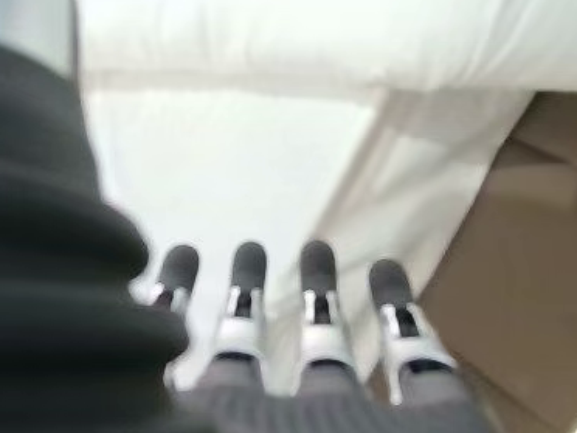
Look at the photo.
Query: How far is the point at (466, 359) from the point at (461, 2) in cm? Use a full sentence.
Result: The distance separating the point at (466, 359) and the point at (461, 2) is roughly 32.1 cm.
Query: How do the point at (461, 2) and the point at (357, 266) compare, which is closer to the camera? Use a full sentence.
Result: In the depth comparison of the point at (461, 2) and the point at (357, 266), the closer one is the point at (461, 2).
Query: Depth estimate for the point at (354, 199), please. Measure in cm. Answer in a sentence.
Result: The distance from the camera to the point at (354, 199) comes out to 44.1 cm.
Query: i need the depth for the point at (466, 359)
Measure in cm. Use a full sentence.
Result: From the viewpoint of this photo, the point at (466, 359) is 48.2 cm away.
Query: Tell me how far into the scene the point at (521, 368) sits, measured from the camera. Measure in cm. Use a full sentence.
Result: The distance between the lens and the point at (521, 368) is 45.4 cm.
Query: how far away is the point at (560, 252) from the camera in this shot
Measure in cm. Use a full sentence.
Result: In this image, the depth of the point at (560, 252) is roughly 44.5 cm.
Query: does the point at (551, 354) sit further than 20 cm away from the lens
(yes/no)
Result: yes
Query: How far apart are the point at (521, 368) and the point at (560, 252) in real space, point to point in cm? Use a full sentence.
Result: The distance separating the point at (521, 368) and the point at (560, 252) is roughly 10.7 cm.
